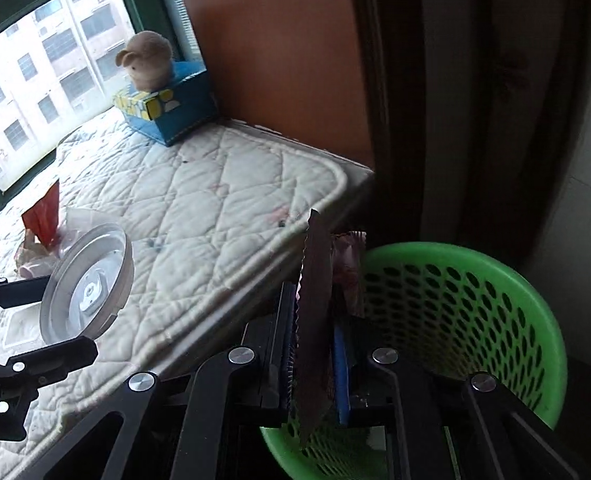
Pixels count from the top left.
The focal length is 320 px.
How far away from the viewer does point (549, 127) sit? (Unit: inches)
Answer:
17.0 in
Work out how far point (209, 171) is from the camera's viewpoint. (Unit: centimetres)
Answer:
39.3 cm
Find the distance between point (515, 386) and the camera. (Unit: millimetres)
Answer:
249 mm
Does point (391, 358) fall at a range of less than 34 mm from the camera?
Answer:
no
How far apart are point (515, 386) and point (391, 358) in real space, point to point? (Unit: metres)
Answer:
0.289 m
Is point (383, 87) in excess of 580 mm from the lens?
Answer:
no
